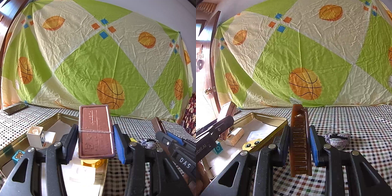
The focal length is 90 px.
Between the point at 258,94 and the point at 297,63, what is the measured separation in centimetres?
30.1

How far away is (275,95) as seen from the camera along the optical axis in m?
0.520

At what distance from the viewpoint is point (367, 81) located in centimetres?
34.1

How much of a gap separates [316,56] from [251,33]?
412 mm

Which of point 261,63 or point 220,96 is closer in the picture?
point 261,63

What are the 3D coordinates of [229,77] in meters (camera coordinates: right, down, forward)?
(-0.465, -0.155, 0.555)

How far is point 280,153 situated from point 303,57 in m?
0.409

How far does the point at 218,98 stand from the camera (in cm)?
61.0

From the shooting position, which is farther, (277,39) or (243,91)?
(243,91)

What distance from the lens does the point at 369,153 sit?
0.457ft

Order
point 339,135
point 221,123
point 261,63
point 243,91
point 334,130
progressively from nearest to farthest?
point 221,123 < point 339,135 < point 334,130 < point 261,63 < point 243,91

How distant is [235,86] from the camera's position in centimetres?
56.6

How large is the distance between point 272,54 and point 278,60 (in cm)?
4.7

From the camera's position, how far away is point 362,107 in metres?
0.372

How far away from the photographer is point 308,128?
4.31 inches

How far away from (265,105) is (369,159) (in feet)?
1.858

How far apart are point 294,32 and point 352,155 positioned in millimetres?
491

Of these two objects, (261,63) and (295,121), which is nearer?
(295,121)

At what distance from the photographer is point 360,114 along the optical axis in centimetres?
32.0

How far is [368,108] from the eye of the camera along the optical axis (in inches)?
13.73

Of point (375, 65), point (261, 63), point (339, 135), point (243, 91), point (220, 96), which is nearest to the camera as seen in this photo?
point (339, 135)

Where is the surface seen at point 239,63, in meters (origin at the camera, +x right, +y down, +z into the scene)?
(-0.351, -0.229, 0.507)

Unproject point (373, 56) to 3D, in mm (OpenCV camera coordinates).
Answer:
(375, -210, 299)
